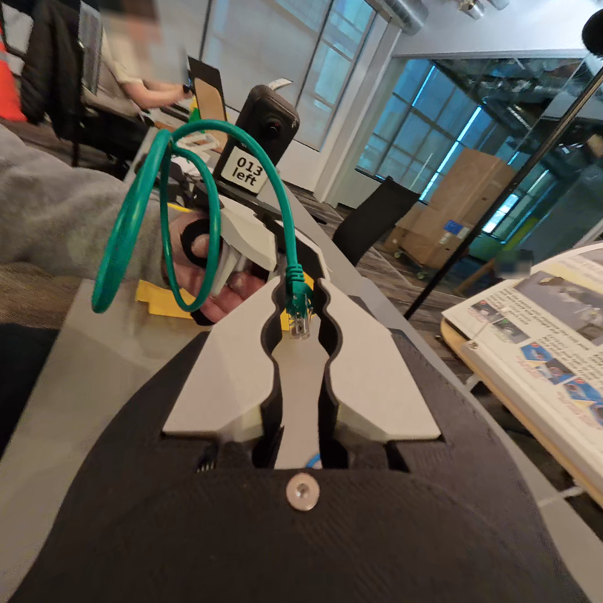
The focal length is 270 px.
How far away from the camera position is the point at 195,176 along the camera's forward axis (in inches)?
41.94

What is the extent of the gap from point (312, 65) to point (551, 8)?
2992mm

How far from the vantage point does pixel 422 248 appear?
3.841m

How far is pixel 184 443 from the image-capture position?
0.200 feet

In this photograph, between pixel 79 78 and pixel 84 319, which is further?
pixel 79 78

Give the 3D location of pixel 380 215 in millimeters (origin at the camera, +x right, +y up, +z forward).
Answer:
(392, 423, 1339)

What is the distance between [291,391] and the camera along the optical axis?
404 mm

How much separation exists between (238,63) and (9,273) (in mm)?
4393

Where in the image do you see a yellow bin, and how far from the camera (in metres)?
(157,298), 0.393 metres

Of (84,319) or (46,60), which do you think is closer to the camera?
(84,319)

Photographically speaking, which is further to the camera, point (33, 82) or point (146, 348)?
point (33, 82)

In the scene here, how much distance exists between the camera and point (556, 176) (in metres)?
4.070

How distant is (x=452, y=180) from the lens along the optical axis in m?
3.588

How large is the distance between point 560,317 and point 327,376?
450 mm

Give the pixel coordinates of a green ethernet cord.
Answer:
(286,208)

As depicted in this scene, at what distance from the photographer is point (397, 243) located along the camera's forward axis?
14.450 feet

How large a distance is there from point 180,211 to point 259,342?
0.739 feet

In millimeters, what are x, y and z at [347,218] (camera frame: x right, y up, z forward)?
(272, 488, 1605)

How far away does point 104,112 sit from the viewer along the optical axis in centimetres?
173.1
